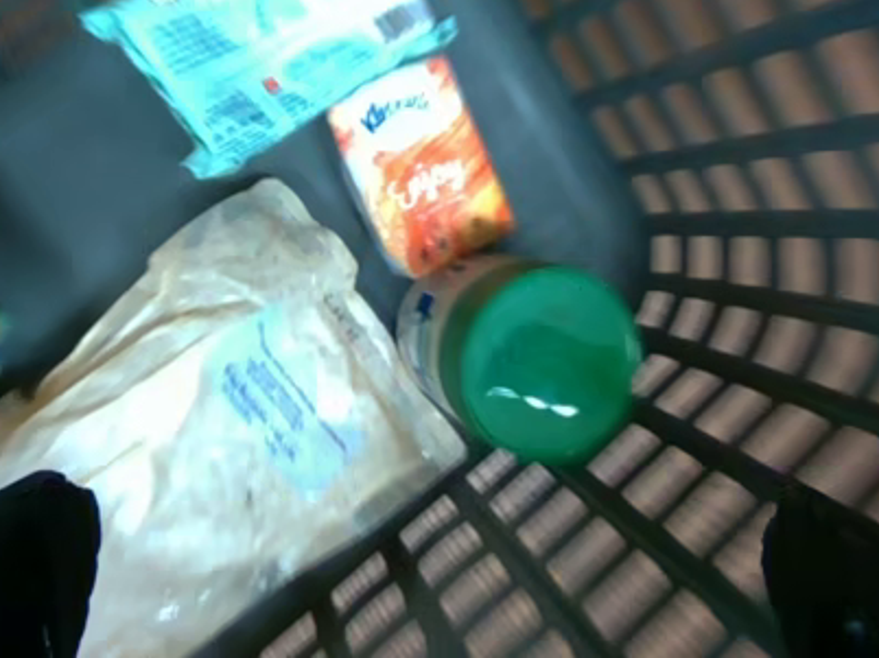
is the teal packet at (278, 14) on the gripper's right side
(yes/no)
No

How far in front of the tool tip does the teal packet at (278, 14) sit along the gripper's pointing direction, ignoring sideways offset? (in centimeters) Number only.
20.7

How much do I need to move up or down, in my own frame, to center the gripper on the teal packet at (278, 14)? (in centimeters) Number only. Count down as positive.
-4.0

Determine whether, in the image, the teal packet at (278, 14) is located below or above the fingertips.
Above

